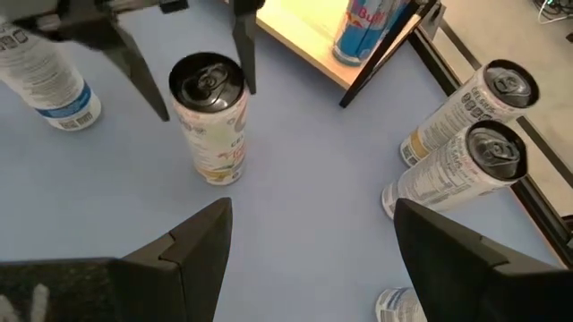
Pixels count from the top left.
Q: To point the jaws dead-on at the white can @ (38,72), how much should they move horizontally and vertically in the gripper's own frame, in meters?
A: left 0.234 m, up 0.041 m
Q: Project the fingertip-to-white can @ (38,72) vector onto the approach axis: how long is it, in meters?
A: about 0.169 m
